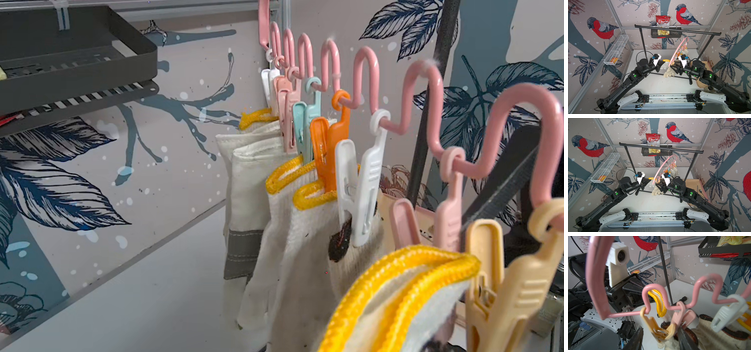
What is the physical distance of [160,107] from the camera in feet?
2.382

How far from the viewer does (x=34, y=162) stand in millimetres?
585

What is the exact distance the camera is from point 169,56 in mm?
707

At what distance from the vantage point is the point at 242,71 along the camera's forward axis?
2.822 ft

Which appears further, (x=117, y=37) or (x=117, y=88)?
(x=117, y=37)

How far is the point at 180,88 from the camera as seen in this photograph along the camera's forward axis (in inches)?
29.49

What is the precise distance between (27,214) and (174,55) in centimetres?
36.2

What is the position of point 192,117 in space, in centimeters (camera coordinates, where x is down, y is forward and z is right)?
(-11.9, 79.3, -19.1)

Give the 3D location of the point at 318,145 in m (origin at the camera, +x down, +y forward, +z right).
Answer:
(-0.020, 0.234, 0.026)

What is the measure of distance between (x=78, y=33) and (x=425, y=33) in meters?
0.575

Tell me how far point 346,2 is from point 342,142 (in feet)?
2.026

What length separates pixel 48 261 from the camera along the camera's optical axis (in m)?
0.627

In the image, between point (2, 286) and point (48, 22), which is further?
point (2, 286)

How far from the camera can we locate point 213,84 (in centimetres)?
80.8

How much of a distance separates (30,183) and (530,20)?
84.7cm

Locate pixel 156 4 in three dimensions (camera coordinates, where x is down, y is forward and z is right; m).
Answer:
(-0.259, 0.593, -0.196)

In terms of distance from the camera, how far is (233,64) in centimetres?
83.0

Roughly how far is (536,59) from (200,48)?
646mm

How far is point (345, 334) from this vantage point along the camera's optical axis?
0.073 m

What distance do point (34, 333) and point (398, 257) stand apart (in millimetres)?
665

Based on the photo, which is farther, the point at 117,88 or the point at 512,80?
the point at 512,80

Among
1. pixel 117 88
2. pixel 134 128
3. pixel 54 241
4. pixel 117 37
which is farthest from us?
pixel 134 128

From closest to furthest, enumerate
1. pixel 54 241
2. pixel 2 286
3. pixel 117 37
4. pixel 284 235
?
1. pixel 284 235
2. pixel 117 37
3. pixel 2 286
4. pixel 54 241
